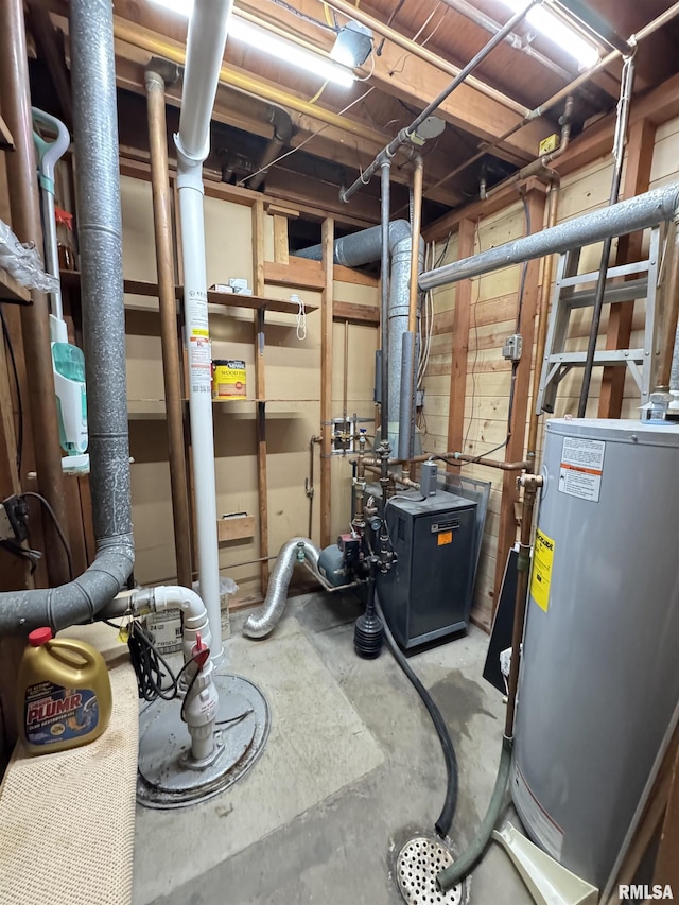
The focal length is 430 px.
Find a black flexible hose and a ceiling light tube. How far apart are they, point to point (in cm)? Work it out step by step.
Black flexible hose: at (438, 727), depth ≈ 176.9 cm
Ceiling light tube: at (291, 52), depth ≈ 153.3 cm
Offset in the image plane ≈ 261.8 cm
Depth offset = 176.9 - 153.3 = 23.6 cm
Total distance = sqrt(offset in the image plane^2 + depth offset^2) = sqrt(261.8^2 + 23.6^2) = 262.9 cm
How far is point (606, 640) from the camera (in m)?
1.15
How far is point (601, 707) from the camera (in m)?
1.16
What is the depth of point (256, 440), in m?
2.63
